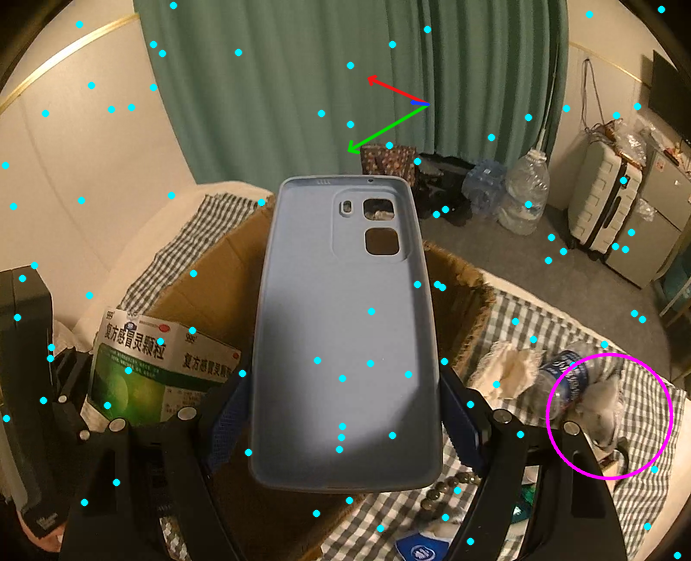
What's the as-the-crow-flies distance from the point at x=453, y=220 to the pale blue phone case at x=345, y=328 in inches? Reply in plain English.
51.4in
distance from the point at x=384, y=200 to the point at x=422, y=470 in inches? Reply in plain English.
roughly 5.1in
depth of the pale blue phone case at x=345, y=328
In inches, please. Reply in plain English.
Somewhere near 4.2in.
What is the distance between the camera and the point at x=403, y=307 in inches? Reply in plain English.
4.4in.
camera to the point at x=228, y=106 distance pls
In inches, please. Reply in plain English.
Depth: 23.1in.
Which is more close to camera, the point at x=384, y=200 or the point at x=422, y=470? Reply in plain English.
Should be the point at x=422, y=470.
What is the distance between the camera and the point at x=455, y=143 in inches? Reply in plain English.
I'd say 61.0in.
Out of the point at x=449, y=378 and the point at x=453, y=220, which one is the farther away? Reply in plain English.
That would be the point at x=453, y=220.
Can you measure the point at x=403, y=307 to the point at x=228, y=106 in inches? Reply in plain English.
My estimate is 31.8in.
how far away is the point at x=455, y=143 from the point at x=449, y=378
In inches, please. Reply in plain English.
I get 76.7in.
